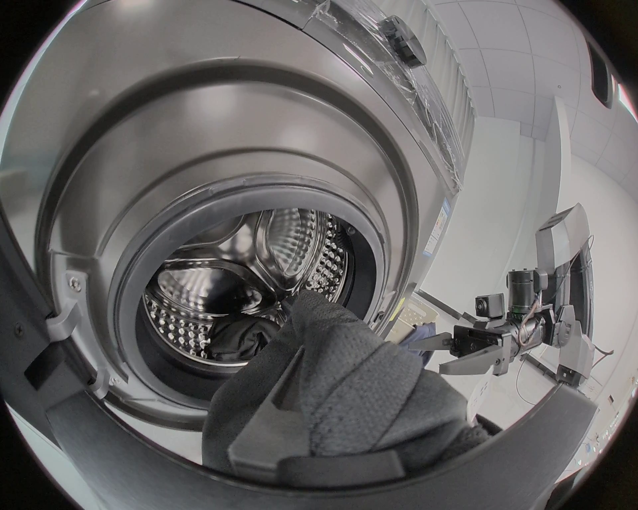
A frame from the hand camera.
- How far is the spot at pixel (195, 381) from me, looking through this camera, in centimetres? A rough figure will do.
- It's 17 centimetres away.
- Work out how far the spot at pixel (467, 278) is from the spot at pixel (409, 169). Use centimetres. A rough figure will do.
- About 235 centimetres apart.
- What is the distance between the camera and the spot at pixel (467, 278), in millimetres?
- I'd estimate 1706 millimetres.
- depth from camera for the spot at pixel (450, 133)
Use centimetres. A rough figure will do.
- 20 centimetres.
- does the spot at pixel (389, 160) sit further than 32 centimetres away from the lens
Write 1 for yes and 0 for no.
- 0
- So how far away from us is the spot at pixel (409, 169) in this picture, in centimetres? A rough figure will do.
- Estimated at 17 centimetres.
